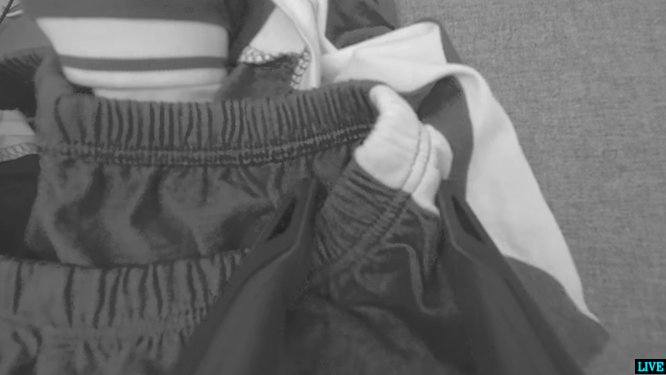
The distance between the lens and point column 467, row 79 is 10 cm.
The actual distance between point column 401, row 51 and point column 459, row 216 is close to 5 cm.
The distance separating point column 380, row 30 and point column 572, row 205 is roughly 9 cm.
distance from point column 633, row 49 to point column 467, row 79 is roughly 7 cm
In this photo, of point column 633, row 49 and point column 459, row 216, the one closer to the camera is point column 459, row 216.
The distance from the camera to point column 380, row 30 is 12 cm.
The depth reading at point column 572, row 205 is 11 cm.
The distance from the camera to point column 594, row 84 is 11 cm.
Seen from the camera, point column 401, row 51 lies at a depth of 10 cm.
